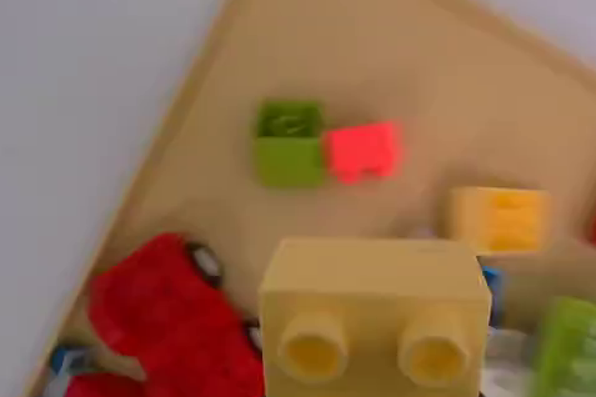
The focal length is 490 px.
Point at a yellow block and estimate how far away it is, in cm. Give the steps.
Position in the image: (377, 348)
Edge pixels: (264, 359), (481, 367)
Size in pixels = √((481 − 264)² + (367 − 359)²) = 217 px
Real size ≈ 3.1 cm
Depth = focal length × real size / size in pixels = 490 × 3.1 / 217 = 7.0 cm
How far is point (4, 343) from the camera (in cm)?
25.9
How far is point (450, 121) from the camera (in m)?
0.252
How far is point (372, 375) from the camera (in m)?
0.069
